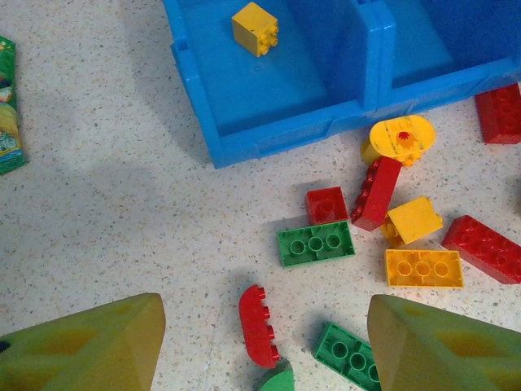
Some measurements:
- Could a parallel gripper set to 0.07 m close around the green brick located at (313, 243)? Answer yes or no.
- Yes.
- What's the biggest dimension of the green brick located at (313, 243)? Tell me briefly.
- Probably 0.063 m.
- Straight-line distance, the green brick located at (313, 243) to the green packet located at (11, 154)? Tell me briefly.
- Somewhere around 0.311 m.
